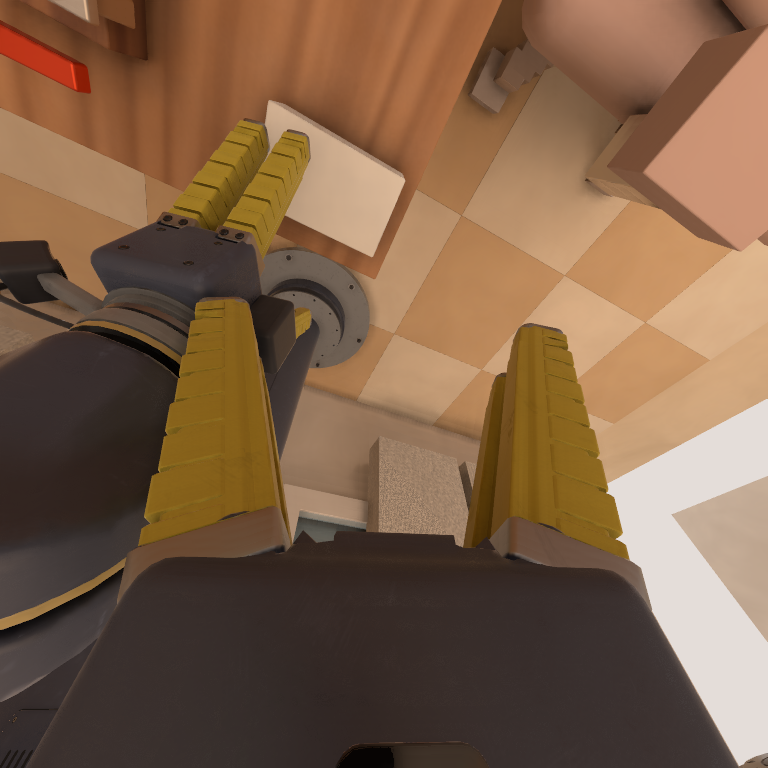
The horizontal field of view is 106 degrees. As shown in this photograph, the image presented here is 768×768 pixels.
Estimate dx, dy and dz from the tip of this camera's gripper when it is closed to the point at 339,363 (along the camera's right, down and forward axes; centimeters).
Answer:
(-21.2, -7.9, 121.9)

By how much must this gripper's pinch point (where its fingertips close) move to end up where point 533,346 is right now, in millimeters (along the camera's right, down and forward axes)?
(61, 3, -28)

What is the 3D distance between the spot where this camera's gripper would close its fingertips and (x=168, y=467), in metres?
0.102

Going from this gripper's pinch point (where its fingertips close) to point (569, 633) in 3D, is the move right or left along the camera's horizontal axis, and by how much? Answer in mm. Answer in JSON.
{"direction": "right", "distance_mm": 29}

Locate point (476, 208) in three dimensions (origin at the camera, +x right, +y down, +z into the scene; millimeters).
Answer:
(314, -596, 976)

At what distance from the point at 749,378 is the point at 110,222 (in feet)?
9.671

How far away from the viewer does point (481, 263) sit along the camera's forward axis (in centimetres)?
109.6

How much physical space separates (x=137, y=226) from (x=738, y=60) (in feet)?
4.649

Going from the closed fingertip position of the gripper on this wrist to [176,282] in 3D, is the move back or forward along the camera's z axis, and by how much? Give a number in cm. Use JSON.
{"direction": "back", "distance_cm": 2.3}

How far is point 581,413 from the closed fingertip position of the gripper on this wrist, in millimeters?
88

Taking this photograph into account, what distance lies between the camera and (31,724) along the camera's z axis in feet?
1.022

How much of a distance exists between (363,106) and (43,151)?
1254 mm

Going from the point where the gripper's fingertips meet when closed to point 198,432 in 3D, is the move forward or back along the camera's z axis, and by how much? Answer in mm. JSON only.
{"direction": "back", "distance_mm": 76}

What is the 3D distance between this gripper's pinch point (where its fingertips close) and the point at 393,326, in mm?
1154

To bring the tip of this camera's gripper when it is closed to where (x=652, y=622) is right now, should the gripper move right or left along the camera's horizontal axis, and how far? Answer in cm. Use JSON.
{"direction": "right", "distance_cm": 4.4}

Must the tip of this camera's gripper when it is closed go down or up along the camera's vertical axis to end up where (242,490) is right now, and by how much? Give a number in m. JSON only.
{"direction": "down", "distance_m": 0.041}

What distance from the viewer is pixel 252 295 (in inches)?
6.43

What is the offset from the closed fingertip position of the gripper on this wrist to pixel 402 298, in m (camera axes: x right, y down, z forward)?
(0.076, -0.336, 1.042)

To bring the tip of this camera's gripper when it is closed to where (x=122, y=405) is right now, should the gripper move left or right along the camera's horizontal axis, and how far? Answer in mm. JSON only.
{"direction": "left", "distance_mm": 89}

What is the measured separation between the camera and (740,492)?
7.277 feet
